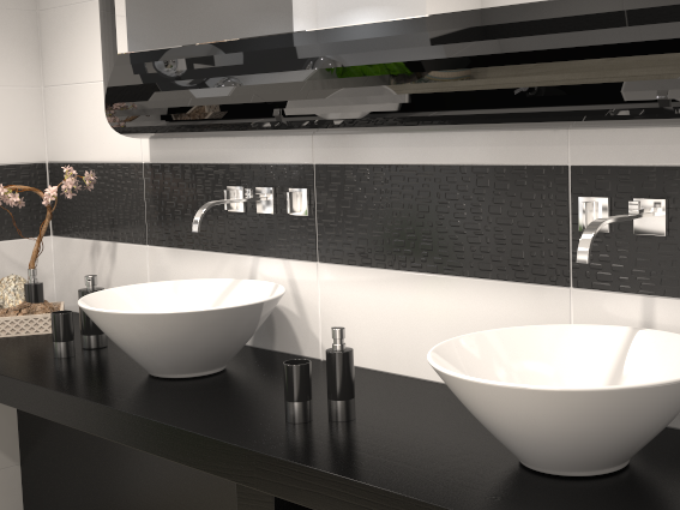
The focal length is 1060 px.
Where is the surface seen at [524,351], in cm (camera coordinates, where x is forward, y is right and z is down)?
(226, 40, 21)

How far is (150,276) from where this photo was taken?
3639 mm

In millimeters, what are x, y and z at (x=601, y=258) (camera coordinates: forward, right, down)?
(2322, 578, 8)

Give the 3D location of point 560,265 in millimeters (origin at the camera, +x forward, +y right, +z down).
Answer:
(2403, 504, 25)

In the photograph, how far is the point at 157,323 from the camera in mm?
2708

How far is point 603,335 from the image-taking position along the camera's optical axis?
2.26 m

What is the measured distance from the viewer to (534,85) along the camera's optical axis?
214cm

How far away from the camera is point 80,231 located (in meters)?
3.94

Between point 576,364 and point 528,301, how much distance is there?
28 cm

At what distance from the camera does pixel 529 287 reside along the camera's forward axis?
2475 mm

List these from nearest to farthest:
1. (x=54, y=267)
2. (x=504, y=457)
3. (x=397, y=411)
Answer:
(x=504, y=457) → (x=397, y=411) → (x=54, y=267)

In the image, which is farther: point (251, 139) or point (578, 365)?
point (251, 139)

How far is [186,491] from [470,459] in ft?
4.67

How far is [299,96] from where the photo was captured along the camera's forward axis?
2660 millimetres

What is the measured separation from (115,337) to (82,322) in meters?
0.55

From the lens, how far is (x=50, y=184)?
160 inches

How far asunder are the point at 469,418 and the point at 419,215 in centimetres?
57

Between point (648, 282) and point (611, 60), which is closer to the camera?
point (611, 60)

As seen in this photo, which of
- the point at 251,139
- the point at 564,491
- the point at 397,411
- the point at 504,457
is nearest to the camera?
the point at 564,491

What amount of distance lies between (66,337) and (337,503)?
4.70 ft

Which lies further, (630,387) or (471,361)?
(471,361)

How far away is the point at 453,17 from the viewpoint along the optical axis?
2.22 meters

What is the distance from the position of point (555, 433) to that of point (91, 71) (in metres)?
2.48
